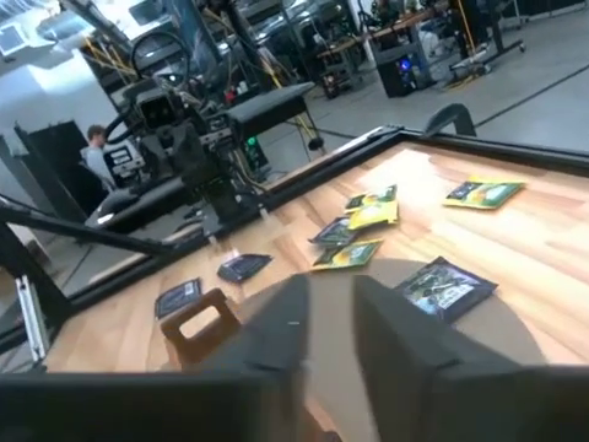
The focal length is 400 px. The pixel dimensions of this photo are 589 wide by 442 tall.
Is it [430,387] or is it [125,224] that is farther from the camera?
[125,224]

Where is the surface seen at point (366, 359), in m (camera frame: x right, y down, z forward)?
(0.017, 0.032, 0.091)

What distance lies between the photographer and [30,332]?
640mm

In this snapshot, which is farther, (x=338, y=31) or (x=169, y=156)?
(x=338, y=31)

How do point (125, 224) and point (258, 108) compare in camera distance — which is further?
point (258, 108)

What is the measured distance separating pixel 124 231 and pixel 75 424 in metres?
1.117

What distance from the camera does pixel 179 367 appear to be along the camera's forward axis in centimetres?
35.0

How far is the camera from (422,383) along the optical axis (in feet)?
0.207

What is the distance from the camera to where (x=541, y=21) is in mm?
5104

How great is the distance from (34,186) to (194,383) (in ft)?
16.011

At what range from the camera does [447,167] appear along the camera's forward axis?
58.7 centimetres

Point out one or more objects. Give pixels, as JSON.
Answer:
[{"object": "person", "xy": [97, 146]}]

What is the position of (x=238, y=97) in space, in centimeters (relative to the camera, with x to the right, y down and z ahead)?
(-21.3, -47.1, 152.5)

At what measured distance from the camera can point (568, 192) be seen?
0.408 m

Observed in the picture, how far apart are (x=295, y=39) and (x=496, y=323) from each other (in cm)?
532.8

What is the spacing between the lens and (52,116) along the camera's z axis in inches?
172.70

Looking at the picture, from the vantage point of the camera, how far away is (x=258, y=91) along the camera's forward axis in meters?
1.537

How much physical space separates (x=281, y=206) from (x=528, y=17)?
593.0 centimetres
